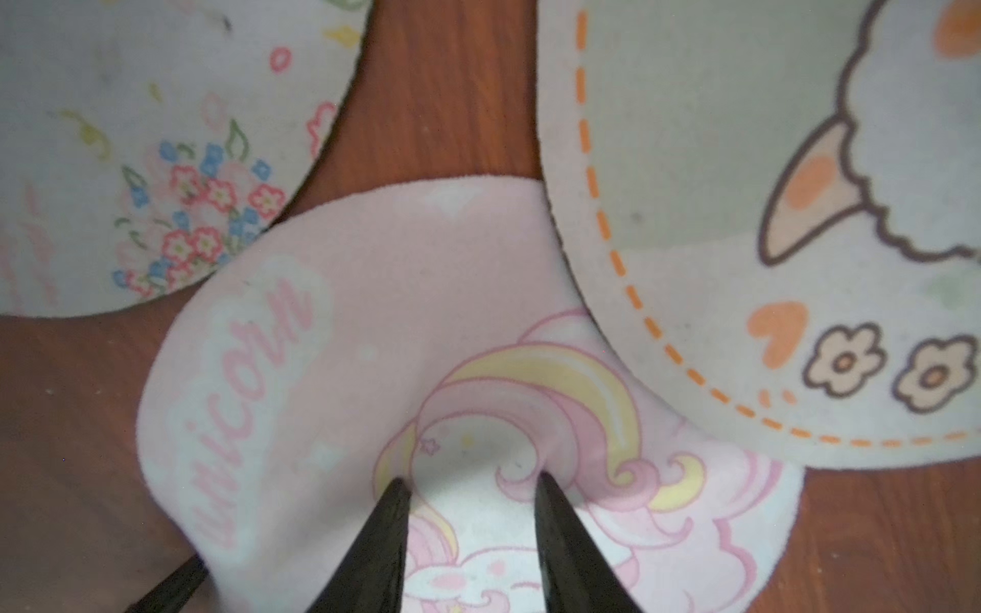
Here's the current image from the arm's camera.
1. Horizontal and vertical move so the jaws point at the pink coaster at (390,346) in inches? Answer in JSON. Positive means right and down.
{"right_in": -0.8, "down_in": -1.7}
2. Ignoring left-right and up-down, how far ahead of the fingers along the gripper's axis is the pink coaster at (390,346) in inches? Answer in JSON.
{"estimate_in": 0.2}
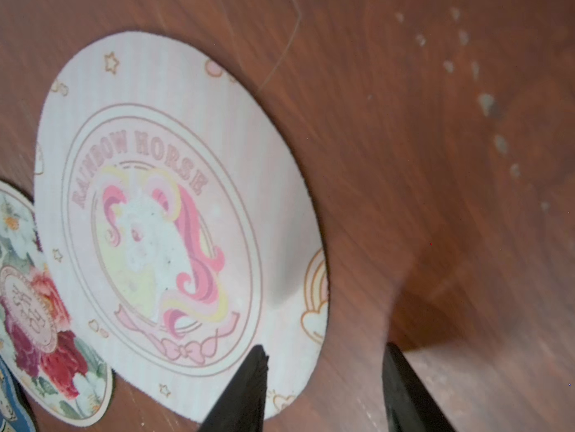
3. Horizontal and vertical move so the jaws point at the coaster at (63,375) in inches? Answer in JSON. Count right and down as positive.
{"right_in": -7.5, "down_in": 4.1}
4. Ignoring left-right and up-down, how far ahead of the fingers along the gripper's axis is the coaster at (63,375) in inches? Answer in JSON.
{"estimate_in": 2.5}
